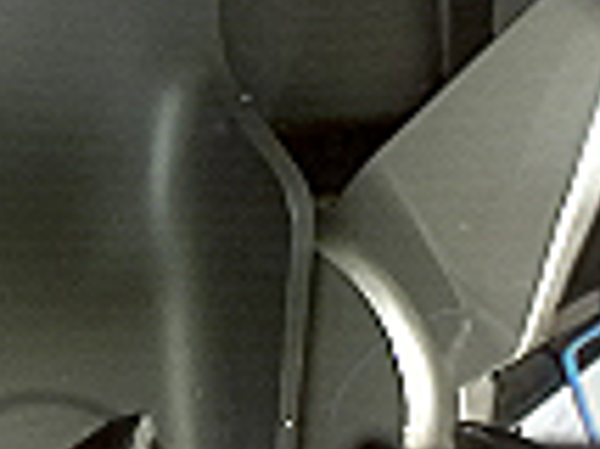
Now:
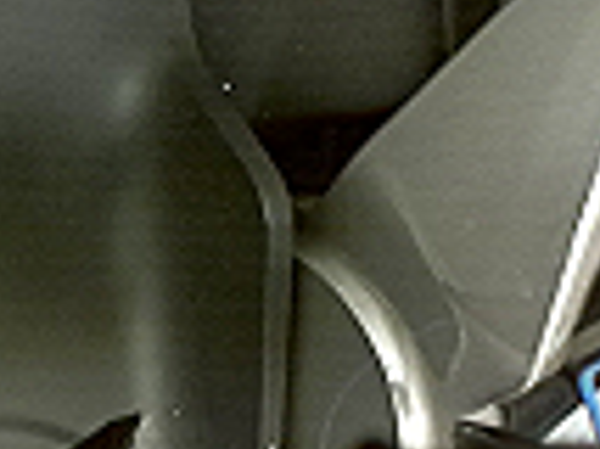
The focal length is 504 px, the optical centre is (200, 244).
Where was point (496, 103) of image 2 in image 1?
[491, 117]
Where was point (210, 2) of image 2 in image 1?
[233, 21]
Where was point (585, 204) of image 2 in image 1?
[566, 202]
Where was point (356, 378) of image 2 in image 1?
[367, 358]
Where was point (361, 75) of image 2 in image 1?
[367, 88]
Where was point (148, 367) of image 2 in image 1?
[177, 350]
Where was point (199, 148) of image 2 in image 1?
[229, 152]
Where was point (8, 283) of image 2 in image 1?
[59, 270]
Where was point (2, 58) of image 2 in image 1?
[62, 71]
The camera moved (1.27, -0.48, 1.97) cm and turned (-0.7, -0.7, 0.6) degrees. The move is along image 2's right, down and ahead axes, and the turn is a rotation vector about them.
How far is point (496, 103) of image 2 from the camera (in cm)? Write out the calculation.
In image 1: (491, 117)
Lens distortion: small
Without the rotation = (491, 117) rotated by (0.7, 0.7, -0.6) degrees = (499, 106)
Parallax in x = 499 - 496 = 3 px, too small to triangulate
Estimated depth: about 11.6 cm
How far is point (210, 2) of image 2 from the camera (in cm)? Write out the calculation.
In image 1: (233, 21)
Lens distortion: small
Without the rotation = (233, 21) rotated by (0.7, 0.7, -0.6) degrees = (237, 13)
Parallax in x = 237 - 210 = 27 px
Pixels from centre = 237 - 200 = 37 px
Depth = (focal length * move right - pixels from centre * move ahead) / parallax = (504 * 1.27 - 37 * 1.97) / 27 = (640.08 - 72.89) / 27 = 567.19 / 27 = 21.0 cm
